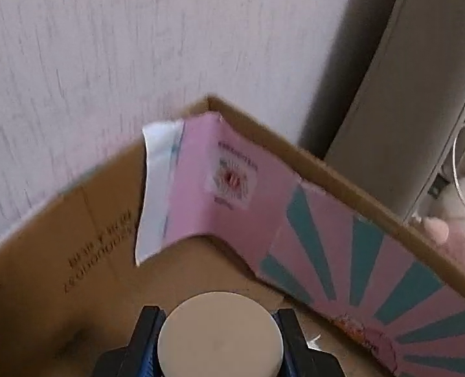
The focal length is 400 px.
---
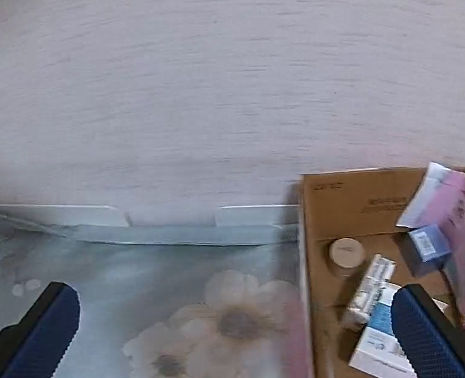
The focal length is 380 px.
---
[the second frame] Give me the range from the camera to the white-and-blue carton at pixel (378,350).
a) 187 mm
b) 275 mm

b) 275 mm

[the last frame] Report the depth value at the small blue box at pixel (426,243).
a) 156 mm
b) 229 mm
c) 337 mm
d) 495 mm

c) 337 mm

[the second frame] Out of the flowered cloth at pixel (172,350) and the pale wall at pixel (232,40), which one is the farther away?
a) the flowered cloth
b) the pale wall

a) the flowered cloth

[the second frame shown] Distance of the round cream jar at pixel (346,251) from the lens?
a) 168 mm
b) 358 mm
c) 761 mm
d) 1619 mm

b) 358 mm

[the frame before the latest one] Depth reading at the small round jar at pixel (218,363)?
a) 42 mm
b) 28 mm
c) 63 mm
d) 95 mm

d) 95 mm

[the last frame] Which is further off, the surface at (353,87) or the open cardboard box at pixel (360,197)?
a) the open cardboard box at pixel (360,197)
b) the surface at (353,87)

a) the open cardboard box at pixel (360,197)

